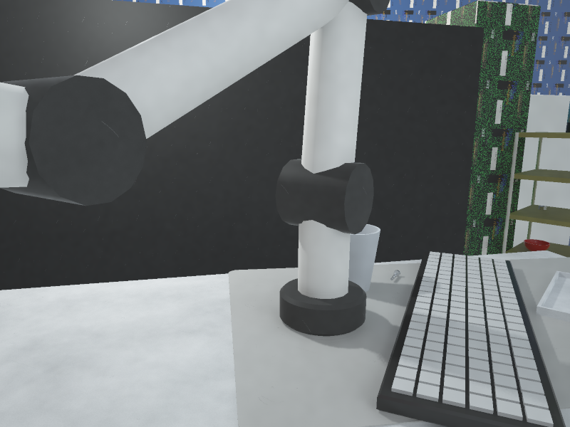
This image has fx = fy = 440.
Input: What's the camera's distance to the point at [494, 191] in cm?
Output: Around 174.8 centimeters.
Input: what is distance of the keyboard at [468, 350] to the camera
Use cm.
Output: Around 41.3 centimeters.
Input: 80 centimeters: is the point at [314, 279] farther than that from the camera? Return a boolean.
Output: False
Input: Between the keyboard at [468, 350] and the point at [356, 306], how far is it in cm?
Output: Around 11.5 centimeters.
